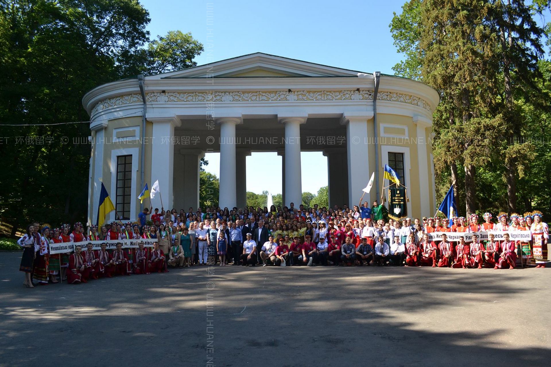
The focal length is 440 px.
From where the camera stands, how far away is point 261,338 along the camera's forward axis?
6199 mm

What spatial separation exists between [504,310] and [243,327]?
175 inches

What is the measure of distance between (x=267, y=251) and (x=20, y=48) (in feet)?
80.5

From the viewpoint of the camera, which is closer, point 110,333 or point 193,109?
point 110,333

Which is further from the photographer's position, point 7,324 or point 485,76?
point 485,76

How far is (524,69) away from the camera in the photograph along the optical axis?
26.4 m

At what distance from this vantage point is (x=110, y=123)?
21781mm

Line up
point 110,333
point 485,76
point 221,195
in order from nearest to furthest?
point 110,333 → point 221,195 → point 485,76

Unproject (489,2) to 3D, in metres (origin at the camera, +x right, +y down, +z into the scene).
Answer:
(12.46, -10.55, 25.89)

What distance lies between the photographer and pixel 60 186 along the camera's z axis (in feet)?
96.2

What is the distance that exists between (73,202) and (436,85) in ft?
81.3

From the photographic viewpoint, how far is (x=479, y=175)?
115ft

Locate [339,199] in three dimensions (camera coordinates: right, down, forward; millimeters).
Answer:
(4109, 997, 28312)

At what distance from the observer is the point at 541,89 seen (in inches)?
1191

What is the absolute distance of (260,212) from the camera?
703 inches

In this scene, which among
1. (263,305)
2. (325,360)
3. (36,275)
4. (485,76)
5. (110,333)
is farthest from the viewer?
(485,76)

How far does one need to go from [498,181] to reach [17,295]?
3379cm

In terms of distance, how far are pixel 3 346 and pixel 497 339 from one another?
21.8 ft

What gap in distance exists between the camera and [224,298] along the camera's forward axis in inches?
350

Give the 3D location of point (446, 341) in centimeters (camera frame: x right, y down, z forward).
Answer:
(230, 212, 596)

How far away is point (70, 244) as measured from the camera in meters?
11.8

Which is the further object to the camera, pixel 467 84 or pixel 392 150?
pixel 467 84

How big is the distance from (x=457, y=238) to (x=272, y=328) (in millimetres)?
9134
